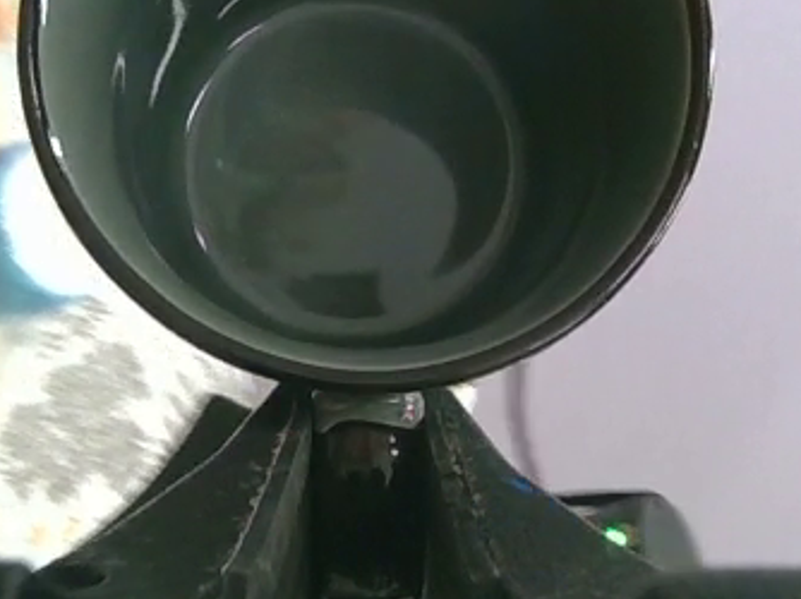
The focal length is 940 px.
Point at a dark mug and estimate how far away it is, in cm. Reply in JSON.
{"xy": [365, 25], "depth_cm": 15.6}
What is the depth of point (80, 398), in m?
0.59
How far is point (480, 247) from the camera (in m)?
0.15
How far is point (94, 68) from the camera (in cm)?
12.9
